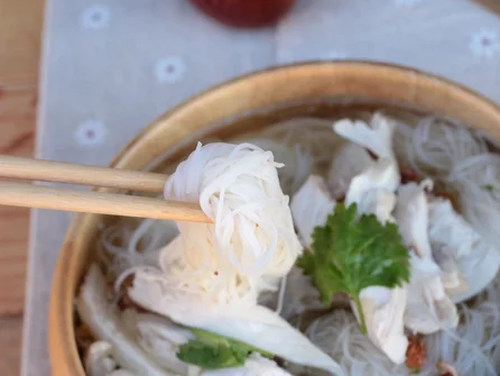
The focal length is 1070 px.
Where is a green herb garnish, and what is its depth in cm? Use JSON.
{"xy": [354, 256], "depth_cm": 29.3}
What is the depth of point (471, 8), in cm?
39.3
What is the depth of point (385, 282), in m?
0.29
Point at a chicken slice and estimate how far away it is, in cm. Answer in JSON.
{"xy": [423, 264], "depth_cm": 30.0}
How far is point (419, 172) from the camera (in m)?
0.34
